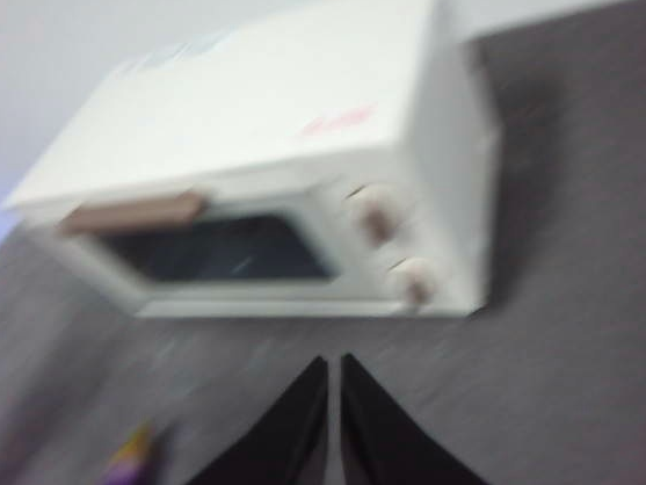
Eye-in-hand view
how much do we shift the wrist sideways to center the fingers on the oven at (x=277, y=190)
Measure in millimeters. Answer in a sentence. Compared with the fingertips, the oven at (x=277, y=190) sits off to the side by 35 mm left.
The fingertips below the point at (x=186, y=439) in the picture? Nope.
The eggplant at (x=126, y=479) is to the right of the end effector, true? Nope.
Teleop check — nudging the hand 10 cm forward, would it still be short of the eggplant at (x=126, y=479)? Yep.
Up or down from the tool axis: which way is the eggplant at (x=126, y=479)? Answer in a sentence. For pointing at the eggplant at (x=126, y=479), the required vertical shift in the gripper's own frame is down.
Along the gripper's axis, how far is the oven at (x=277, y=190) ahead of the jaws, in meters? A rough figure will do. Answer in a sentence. Counting only the direction the gripper points, the oven at (x=277, y=190) is ahead of the jaw tips by 0.22 m.
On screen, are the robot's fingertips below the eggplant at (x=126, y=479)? Nope.
